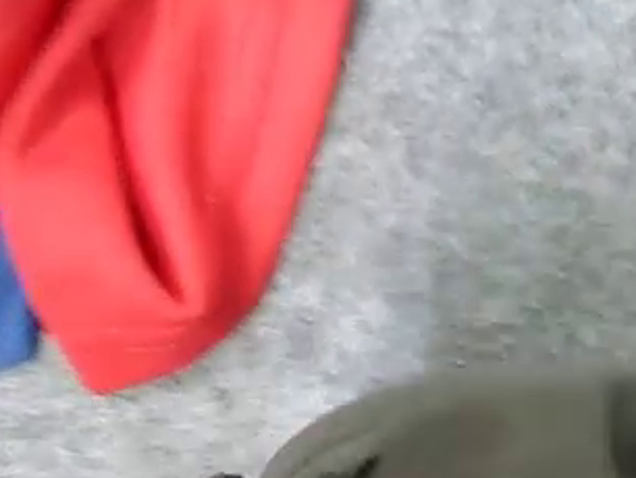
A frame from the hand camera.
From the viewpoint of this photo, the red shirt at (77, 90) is 16.0 centimeters away.
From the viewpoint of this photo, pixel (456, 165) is 17.2 centimeters away.
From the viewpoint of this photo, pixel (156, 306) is 15.6 centimeters away.
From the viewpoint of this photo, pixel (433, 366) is 17.8 centimeters away.
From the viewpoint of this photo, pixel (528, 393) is 15.6 centimeters away.
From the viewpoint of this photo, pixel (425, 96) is 17.1 centimeters away.
